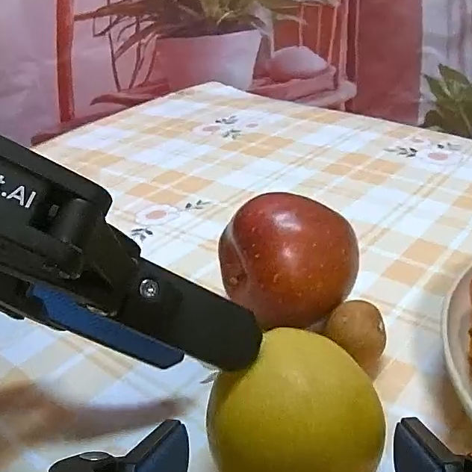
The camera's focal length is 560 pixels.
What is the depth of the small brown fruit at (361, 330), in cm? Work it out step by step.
Actual span ≈ 2.6 cm
Edge pixels: (336, 308), (383, 350)
Span in pixels = √((383 − 336)² + (350 − 308)²) = 63 px
Depth = focal length × actual span ÷ span in pixels = 560 × 2.6 ÷ 63 = 23.1 cm
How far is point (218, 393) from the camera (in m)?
0.144
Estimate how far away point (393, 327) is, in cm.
25.6
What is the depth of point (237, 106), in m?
0.566
